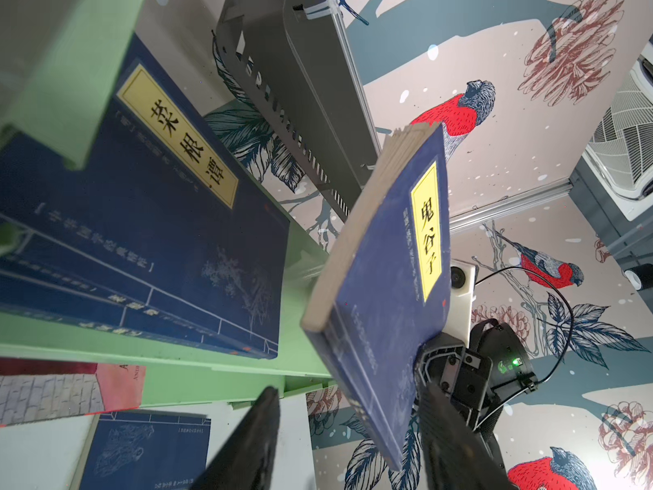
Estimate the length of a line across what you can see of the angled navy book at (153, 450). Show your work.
Actual span ≈ 17.2 cm
Edges: (88, 450), (207, 450)
Span in pixels = 207 - 88 = 119 px
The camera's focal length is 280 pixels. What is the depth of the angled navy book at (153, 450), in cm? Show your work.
Distance from the camera = focal length × actual span / span in pixels = 280 × 17.2 / 119 = 40.5 cm
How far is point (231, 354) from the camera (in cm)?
19.8
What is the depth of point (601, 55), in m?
0.506
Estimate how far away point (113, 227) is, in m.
0.126
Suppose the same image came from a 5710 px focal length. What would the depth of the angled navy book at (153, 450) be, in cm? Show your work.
Distance from the camera = focal length × actual span / span in pixels = 5710 × 17.2 / 119 = 825.3 cm
